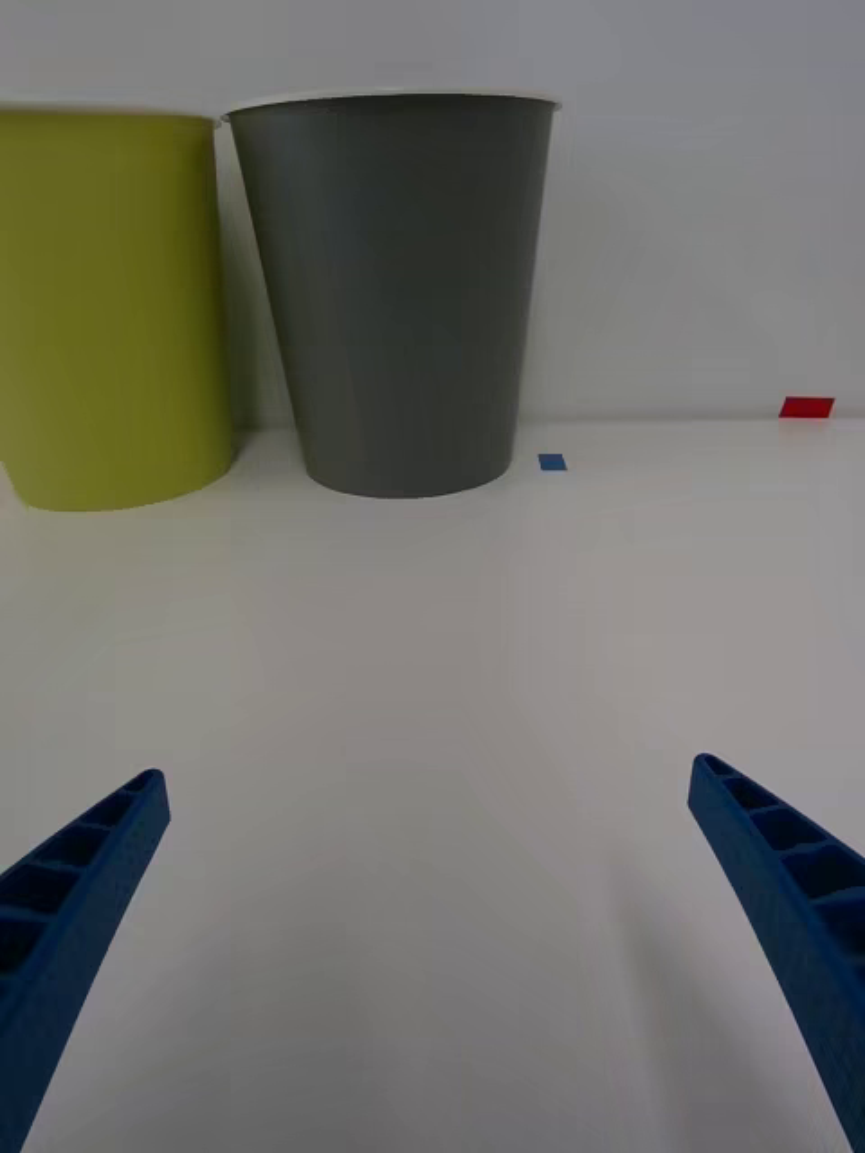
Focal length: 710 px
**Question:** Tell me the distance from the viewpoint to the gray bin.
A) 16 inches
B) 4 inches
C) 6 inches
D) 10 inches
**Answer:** A)

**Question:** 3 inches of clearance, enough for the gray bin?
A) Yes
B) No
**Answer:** B)

